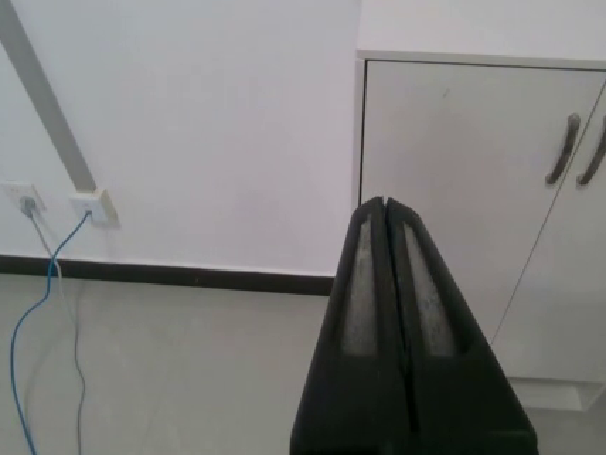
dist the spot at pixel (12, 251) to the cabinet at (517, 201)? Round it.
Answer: 132 centimeters.
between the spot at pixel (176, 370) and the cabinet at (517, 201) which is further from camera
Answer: The spot at pixel (176, 370).
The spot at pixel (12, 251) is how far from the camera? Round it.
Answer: 136 centimeters.
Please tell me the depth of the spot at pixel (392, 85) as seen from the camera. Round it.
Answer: 52 centimeters.
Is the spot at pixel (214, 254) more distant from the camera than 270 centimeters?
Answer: No.
